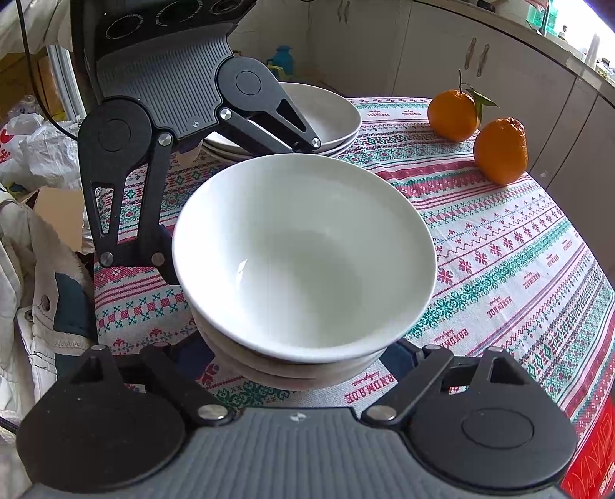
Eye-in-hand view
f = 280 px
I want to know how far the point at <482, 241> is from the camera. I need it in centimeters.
24.8
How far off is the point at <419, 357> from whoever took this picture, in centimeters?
9.7
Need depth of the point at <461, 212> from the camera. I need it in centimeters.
26.9
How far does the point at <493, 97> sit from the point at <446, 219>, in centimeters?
89.4
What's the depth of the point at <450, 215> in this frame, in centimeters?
26.3
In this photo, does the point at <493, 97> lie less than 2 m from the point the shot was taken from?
Yes.
